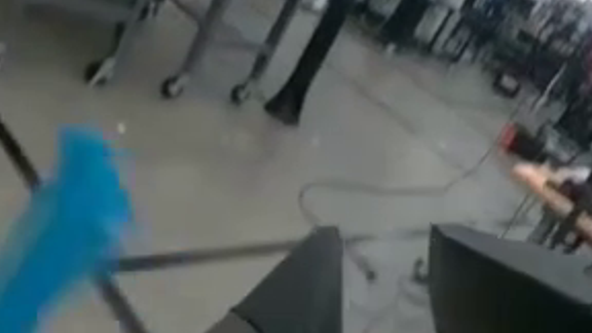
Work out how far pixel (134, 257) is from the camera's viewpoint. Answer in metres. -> about 2.322 m
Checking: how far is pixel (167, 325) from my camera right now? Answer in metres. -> about 2.123 m
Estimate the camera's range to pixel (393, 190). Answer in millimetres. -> about 3982 mm
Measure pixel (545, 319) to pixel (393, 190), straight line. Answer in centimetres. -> about 395.2 cm
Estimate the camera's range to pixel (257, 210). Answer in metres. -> about 3.024 m
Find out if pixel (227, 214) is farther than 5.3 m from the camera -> no
